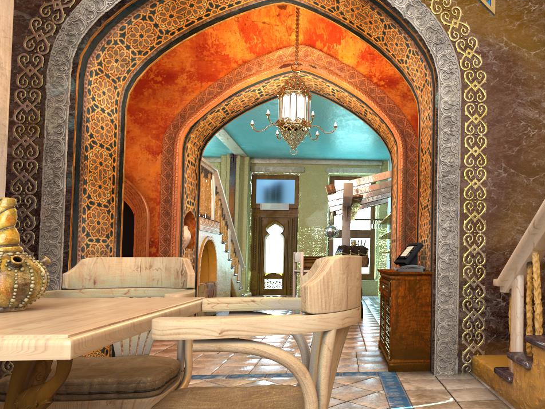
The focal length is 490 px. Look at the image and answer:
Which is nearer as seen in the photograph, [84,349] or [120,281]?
[84,349]

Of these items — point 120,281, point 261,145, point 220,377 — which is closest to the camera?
point 120,281

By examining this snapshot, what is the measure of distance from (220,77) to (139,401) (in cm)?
717

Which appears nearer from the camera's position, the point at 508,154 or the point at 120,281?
the point at 120,281

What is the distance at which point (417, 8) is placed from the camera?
4.99 m

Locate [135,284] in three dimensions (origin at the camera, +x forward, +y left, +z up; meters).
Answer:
(2.83, 0.71, -0.44)

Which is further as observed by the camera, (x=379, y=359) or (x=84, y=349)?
(x=379, y=359)

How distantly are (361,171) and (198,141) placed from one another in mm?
7786

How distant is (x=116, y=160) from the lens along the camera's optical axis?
248 inches

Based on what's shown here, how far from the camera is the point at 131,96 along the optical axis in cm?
882

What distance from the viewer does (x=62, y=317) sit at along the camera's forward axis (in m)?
1.43

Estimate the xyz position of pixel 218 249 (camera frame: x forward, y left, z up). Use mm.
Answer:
(11072, 1123, -982)

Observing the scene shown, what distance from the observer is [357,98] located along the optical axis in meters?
8.45

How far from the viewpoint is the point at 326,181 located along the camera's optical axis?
52.7ft

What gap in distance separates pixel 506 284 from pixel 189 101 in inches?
249

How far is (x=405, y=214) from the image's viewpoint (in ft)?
26.2

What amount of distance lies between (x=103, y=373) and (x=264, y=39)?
7046 millimetres

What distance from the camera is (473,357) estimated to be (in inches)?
180

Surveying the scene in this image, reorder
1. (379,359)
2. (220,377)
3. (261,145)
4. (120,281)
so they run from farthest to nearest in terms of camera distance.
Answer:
1. (261,145)
2. (379,359)
3. (220,377)
4. (120,281)

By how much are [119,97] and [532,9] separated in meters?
4.76

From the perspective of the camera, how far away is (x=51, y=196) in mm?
5265

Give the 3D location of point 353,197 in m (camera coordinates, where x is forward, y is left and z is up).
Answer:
(9.06, -1.48, 0.15)

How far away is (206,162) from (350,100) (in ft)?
10.2
